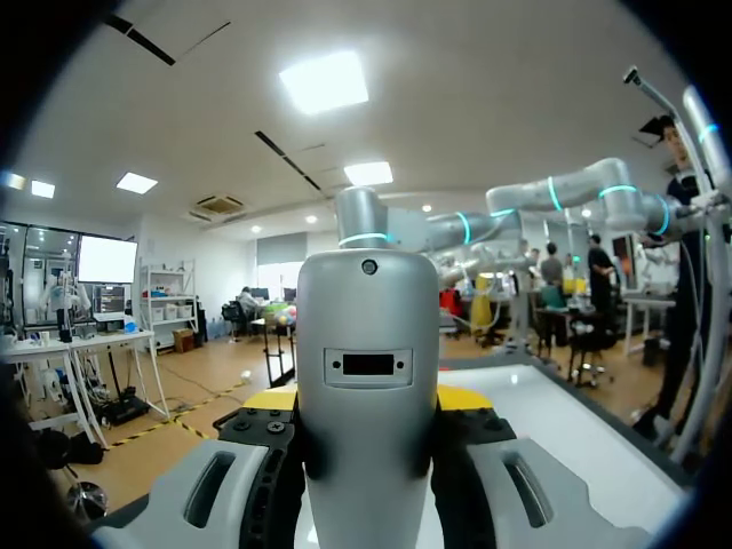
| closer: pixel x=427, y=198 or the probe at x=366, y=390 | The probe at x=366, y=390. |
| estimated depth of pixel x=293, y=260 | 5.42 metres. |
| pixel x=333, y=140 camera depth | 2.31 metres. |
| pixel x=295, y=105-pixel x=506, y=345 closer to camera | Pixel x=295, y=105. |
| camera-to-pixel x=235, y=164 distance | 2.40 metres. |
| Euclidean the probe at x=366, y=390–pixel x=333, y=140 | 2.79 metres. |
